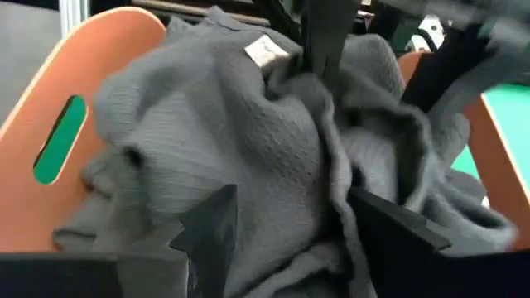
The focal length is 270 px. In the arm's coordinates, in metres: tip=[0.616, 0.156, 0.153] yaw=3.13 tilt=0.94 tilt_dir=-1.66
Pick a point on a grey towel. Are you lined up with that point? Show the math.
Grey towel: pixel (224, 157)
Where the gripper would land if lowered straight down: (295, 195)
Error right in the image: about -0.030 m
Error up in the image: about 0.012 m
Image right, in the arm's axes = (cos(yaw), sin(yaw)) = (cos(3.13), sin(3.13)) = (-1.000, 0.012)
Image up, in the arm's axes = (-sin(yaw), cos(yaw)) = (-0.012, -1.000)
Move = error right * image right + error up * image up = -0.030 * (-1.000, 0.012) + 0.012 * (-0.012, -1.000) = (0.030, -0.012) m
Goal = tip + move = (0.616, 0.156) + (0.030, -0.012) = (0.646, 0.144) m
Distance to move = sqrt(0.030^2 + (-0.012)^2) = 0.032 m
Lined up (within 0.02 m)? 0.032 >= 0.02, so no
